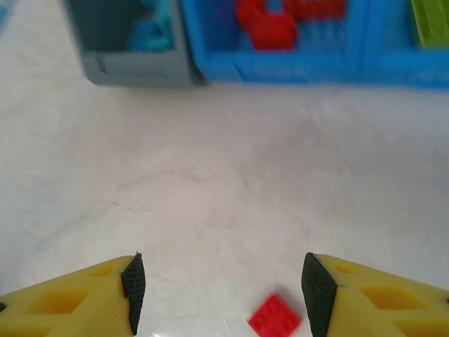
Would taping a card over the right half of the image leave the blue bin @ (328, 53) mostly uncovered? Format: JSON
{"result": "no"}
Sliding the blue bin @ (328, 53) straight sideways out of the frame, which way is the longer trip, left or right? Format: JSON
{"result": "left"}
